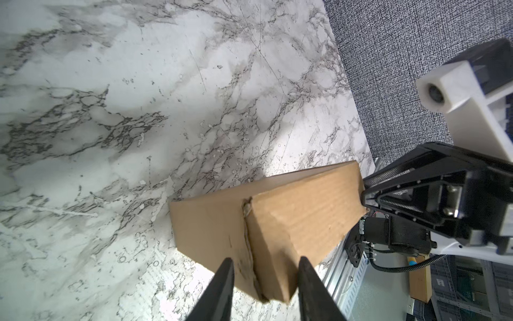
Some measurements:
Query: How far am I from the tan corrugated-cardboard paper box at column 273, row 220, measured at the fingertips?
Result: Roughly 0.028 m
